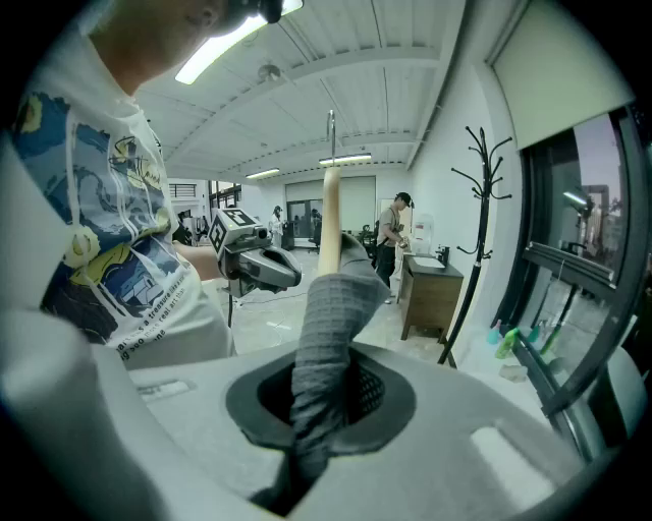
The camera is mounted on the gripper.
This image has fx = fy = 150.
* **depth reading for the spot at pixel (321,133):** 255 cm
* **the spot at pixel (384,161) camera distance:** 395 cm
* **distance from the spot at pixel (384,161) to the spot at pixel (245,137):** 372 cm
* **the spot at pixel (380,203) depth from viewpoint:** 434 cm
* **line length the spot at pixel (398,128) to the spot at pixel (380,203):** 230 cm
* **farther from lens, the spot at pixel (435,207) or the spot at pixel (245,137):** the spot at pixel (245,137)
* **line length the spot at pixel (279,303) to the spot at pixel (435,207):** 274 cm
